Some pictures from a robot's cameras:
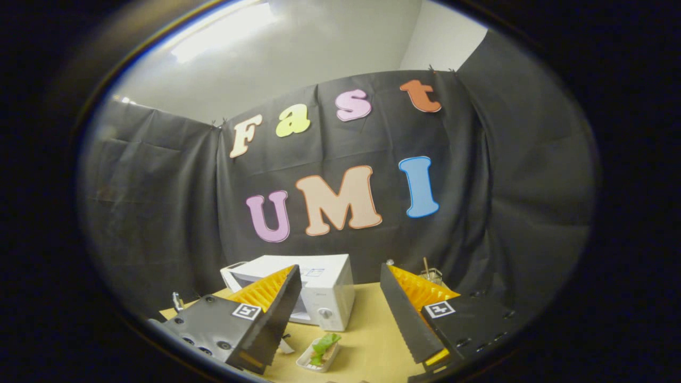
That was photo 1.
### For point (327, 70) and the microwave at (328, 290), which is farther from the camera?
point (327, 70)

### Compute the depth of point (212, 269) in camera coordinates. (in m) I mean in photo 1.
0.786

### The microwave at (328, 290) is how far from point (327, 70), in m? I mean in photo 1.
1.363

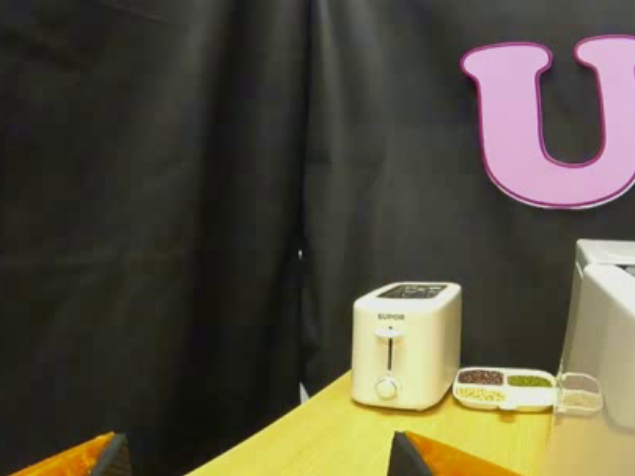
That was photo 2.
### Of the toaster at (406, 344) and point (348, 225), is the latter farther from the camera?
Yes.

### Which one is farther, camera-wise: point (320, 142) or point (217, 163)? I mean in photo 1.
point (217, 163)

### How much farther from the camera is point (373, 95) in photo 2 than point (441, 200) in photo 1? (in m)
0.194

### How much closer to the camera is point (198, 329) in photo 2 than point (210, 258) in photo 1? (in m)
0.117

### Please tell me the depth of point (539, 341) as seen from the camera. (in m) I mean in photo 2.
0.735

